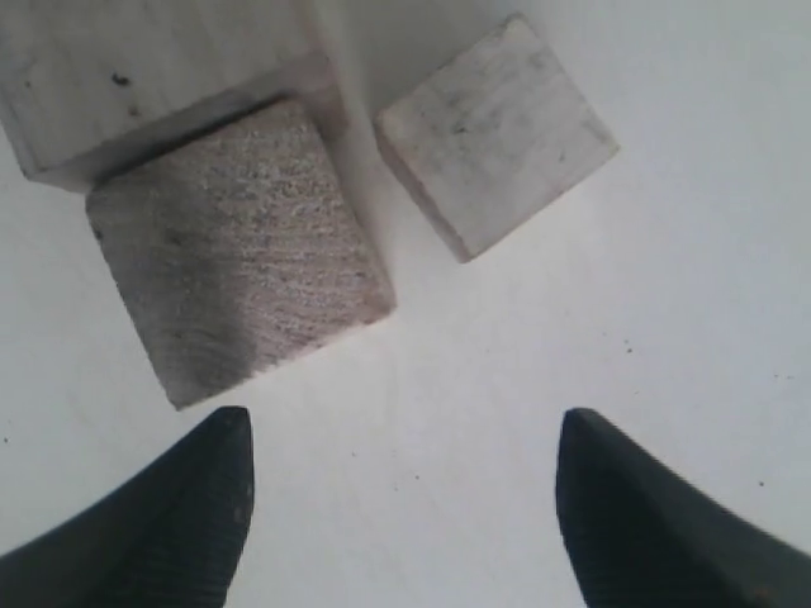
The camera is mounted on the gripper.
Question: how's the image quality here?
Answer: it's a bit soft and dim, with the dark shapes along the bottom edge looking blurry.

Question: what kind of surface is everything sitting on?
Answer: it's a plain whitish surface with a few small dark specks.

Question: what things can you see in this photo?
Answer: three blocks and two dark gripper fingers

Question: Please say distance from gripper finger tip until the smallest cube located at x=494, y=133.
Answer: About 2.6 inches.

